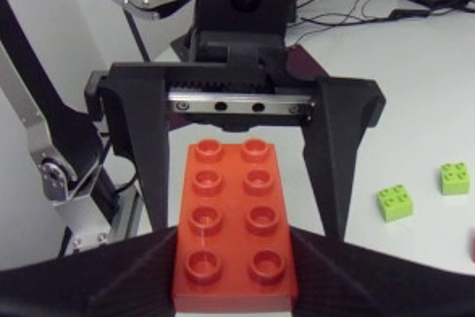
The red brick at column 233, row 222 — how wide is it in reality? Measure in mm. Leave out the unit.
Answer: 31
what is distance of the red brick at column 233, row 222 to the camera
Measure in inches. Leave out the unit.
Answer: 4.1
